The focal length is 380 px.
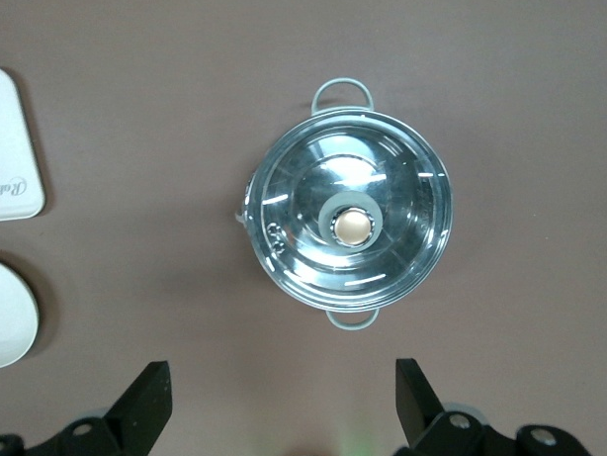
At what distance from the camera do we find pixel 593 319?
60.0cm

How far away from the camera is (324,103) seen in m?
0.544

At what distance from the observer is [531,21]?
506 millimetres

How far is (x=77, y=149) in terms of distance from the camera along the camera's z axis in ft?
1.866

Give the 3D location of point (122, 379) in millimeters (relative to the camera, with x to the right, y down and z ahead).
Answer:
(-310, 258, 653)

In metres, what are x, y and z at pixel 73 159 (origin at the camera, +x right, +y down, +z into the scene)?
(-0.344, -0.102, 0.572)

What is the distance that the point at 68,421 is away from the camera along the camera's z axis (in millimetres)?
675

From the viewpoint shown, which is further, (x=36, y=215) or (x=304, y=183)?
(x=36, y=215)

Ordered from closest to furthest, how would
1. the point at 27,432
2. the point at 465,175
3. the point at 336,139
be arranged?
the point at 336,139, the point at 465,175, the point at 27,432

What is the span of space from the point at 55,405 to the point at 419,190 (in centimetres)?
70.6

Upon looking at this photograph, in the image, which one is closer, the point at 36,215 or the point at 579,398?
the point at 36,215

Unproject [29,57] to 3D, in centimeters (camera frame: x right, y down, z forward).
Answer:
(-38.8, -24.1, 54.1)

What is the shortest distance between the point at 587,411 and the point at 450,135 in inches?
20.88

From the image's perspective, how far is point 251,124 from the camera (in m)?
0.552

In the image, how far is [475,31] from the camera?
1.678 ft

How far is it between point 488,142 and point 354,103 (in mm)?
202

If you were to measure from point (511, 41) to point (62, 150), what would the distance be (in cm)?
66.0

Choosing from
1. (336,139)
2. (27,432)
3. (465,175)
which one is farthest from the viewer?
(27,432)

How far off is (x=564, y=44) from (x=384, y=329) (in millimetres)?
485

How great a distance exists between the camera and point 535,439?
0.093 metres

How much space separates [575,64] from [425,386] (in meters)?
0.584

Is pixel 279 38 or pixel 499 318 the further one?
pixel 499 318

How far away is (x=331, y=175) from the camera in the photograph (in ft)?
1.751
